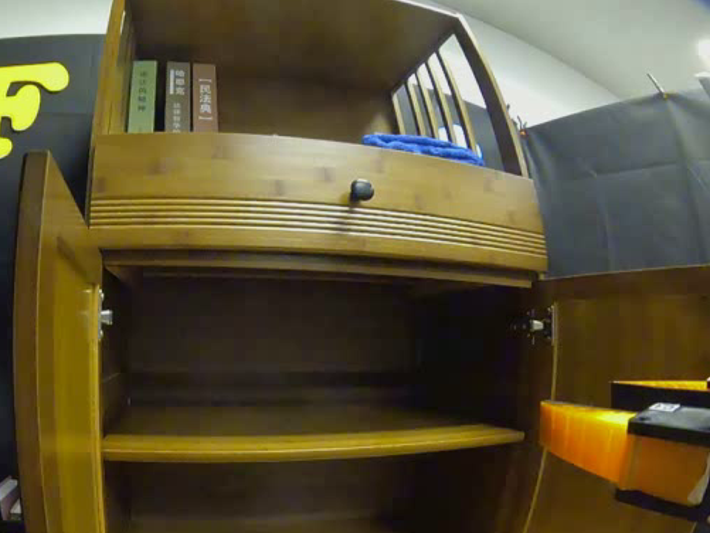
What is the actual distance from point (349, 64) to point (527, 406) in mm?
801

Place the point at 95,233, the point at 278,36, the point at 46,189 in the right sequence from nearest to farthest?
1. the point at 46,189
2. the point at 95,233
3. the point at 278,36

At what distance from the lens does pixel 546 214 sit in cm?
145.5

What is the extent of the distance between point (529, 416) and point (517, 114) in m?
1.376

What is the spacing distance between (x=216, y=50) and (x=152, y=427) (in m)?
0.811

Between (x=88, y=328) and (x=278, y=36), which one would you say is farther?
(x=278, y=36)

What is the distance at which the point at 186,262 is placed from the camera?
436 millimetres

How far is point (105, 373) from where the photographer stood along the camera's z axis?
0.413 meters

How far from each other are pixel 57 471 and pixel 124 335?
19.42 inches

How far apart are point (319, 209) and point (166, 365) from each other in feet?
1.442

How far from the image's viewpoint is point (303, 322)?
2.663ft

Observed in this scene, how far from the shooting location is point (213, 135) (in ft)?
1.551

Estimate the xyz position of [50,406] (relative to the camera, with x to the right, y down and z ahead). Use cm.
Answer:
(-12.7, 6.5, 15.0)

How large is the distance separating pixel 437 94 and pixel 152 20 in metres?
0.540

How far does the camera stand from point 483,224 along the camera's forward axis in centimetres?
56.7

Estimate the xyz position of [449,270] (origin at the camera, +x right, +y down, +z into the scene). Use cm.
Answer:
(11.6, 0.1, 54.6)

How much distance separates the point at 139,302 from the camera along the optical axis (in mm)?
711

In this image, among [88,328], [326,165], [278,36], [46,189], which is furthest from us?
[278,36]

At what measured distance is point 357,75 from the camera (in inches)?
37.75

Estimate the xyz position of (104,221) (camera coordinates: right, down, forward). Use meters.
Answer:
(-0.243, -0.060, 0.401)

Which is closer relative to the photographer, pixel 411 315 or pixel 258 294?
pixel 258 294

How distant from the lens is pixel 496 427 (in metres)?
0.587

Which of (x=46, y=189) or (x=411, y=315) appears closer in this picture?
(x=46, y=189)
